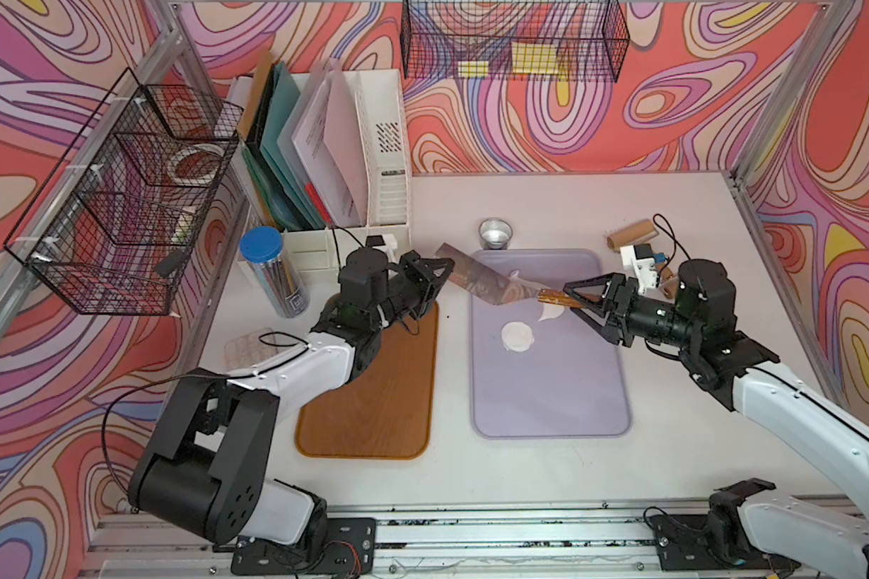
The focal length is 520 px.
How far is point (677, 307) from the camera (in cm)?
67.2
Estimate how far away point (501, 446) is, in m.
0.841
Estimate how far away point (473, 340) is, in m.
0.955
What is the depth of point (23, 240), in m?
0.638
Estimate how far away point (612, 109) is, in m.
1.133
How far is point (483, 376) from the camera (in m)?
0.910
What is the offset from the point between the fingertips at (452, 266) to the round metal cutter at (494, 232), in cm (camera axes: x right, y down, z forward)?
8.1, -5.4, 24.0
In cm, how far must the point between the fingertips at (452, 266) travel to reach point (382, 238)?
12.6
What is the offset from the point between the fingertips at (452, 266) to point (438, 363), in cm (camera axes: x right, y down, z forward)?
-2.7, 17.9, 5.7
